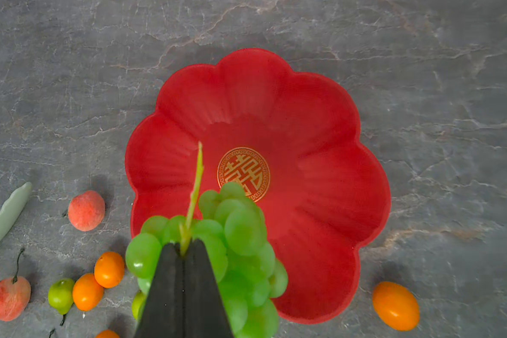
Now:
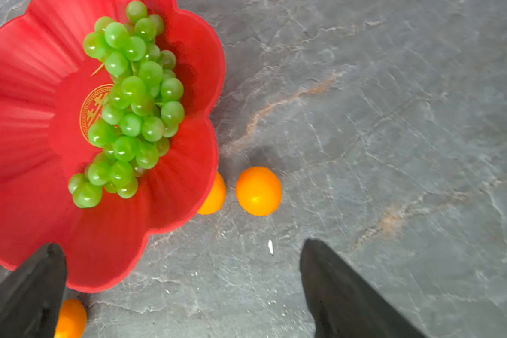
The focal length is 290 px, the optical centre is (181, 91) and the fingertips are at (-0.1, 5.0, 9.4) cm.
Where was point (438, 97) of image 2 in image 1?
out of view
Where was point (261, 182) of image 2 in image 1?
[402, 302]
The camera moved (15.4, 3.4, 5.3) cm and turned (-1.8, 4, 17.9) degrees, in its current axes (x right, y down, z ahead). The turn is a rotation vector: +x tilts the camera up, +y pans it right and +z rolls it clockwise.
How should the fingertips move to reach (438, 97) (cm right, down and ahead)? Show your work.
Same point in image 1: out of view, so can't triangulate
Estimated depth ≈ 21.2 cm
Right of the camera = (x - centre x) * depth / focal length = (438 - 181) * 21.2 / 290 = 18.8 cm
Down from the camera = (y - centre y) * depth / focal length = (97 - 91) * 21.2 / 290 = 0.4 cm
Offset = (right, down, depth) - fingertips = (18.8, 0.4, 21.2) - (-0.1, 5.0, 9.4) = (18.9, -4.6, 11.8) cm
Between the fingers? no
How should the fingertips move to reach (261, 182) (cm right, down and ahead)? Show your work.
Same point in image 1: (402, 302)
Lens distortion: small
Without the rotation = (402, 302) rotated by (1.8, -4, -17.9) degrees = (416, 209)
Disparity in x = 416 - 261 = 155 px
Pixels from centre = 416 - 181 = 235 px
Depth = (focal length * move right - pixels from centre * move ahead) / disparity = (290 * 15.4 - 235 * 5.3) / 155 = (4466 - 1245.5) / 155 = 3220.5 / 155 = 20.8 cm
Right of the camera ≈ 5.7 cm
Down from the camera ≈ 6.2 cm
Offset = (right, down, depth) - fingertips = (5.7, 6.2, 20.8) - (-0.1, 5.0, 9.4) = (5.8, 1.2, 11.4) cm
Between the fingers? no
